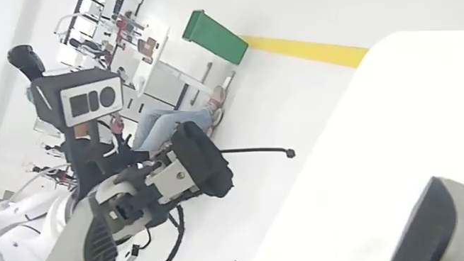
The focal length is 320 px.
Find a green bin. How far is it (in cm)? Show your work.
Position in the image: (201, 30)
Edge pixels: (188, 22), (245, 50)
Size in the image = √((245 - 188)² + (50 - 22)²) = 64 px
Physical size ≈ 49.4 cm
Distance = focal length · physical size / size in the image = 320 · 49.4 / 64 = 247.0 cm
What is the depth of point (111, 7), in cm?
663.9
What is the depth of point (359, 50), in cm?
153.2
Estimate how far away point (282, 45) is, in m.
2.154
